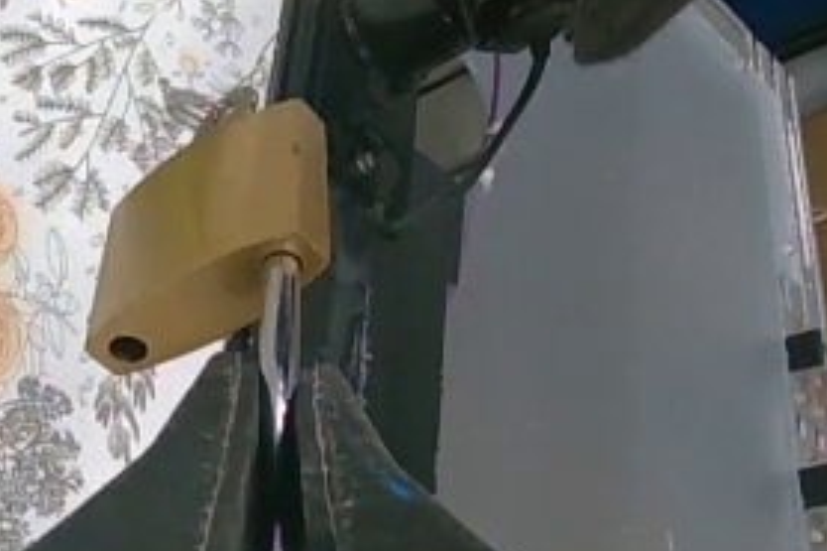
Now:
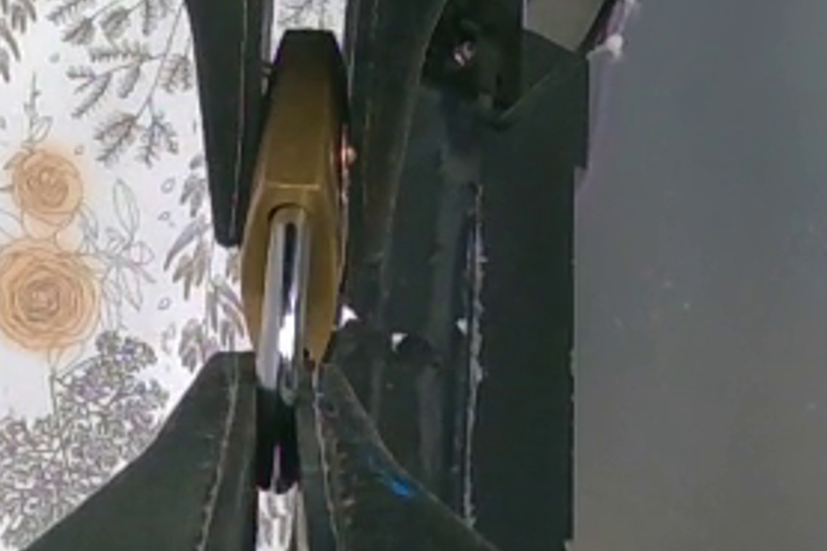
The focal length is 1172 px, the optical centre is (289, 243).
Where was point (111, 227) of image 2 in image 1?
[41, 273]
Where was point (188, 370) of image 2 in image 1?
[102, 422]
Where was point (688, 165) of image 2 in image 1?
[538, 296]
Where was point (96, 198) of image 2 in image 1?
[30, 242]
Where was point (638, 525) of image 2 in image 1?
out of view
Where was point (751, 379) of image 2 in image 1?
[578, 500]
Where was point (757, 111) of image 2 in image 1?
[593, 257]
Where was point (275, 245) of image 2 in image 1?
moved
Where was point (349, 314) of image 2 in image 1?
hidden
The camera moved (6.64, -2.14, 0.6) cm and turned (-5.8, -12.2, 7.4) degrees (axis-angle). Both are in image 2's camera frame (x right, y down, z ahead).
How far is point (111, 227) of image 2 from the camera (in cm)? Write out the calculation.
Same point in image 1: (41, 273)
Lens distortion: small
With the camera's turn undone = (41, 273) rotated by (5.8, 12.2, -7.4) degrees = (292, 170)
Disparity in x = 292 - 111 = 181 px
Pixels from centre = 292 - 289 = 3 px
Depth = (focal length * move right - pixels from centre * move ahead) / disparity = (1172 * 6.64 - 3 * 0.6) / 181 = (7782.08 - 1.8) / 181 = 7780.28 / 181 = 43.0 cm
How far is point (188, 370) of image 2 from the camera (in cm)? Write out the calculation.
Same point in image 1: (102, 422)
Lens distortion: small
With the camera's turn undone = (102, 422) rotated by (5.8, 12.2, -7.4) degrees = (370, 307)
Disparity in x = 370 - 188 = 182 px
Pixels from centre = 370 - 289 = 81 px
Depth = (focal length * move right - pixels from centre * move ahead) / disparity = (1172 * 6.64 - 81 * 0.6) / 182 = (7782.08 - 48.6) / 182 = 7733.48 / 182 = 42.5 cm
